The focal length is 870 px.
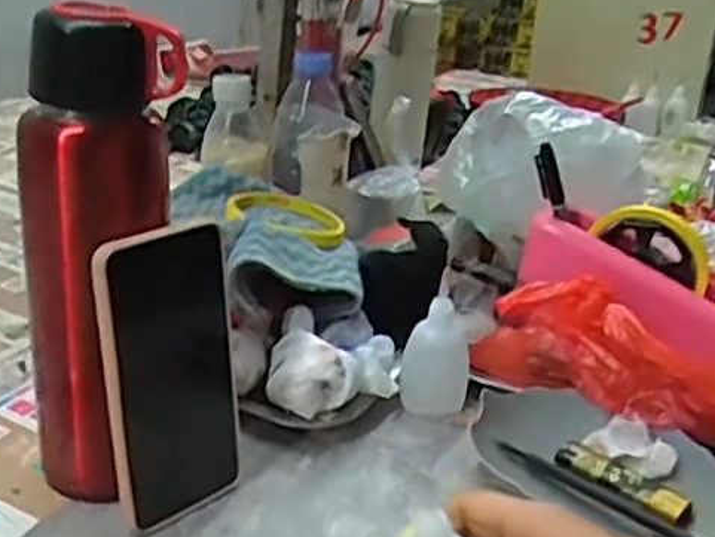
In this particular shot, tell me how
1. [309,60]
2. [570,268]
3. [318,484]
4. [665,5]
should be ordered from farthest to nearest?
[665,5], [309,60], [570,268], [318,484]

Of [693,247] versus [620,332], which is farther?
[693,247]

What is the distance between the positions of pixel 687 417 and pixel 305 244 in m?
0.27

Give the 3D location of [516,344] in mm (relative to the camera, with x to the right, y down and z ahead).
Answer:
(108, 51, 601)

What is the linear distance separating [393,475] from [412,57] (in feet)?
1.97

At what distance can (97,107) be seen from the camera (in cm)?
42.6

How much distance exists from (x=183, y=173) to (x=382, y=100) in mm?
256

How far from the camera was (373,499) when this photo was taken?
1.675ft

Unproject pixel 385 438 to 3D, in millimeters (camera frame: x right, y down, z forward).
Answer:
(18, 110, 572)

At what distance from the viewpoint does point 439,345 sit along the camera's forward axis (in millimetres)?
587

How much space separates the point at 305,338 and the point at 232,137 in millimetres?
261

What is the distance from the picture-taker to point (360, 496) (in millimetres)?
511

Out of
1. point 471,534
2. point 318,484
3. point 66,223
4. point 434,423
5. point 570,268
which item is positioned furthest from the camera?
point 570,268

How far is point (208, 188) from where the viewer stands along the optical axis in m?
0.72

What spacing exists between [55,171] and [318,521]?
0.777 ft

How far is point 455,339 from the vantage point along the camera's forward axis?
0.59 meters

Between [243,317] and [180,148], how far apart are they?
1.907 feet

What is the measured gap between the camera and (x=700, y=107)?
5.558 feet

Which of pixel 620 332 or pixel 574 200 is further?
pixel 574 200

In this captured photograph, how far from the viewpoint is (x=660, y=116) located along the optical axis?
54.66 inches

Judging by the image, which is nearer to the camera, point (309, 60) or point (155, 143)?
point (155, 143)

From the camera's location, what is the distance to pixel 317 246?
0.65 m

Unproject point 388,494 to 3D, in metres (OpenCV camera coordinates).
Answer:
(0.018, 0.133, 0.518)
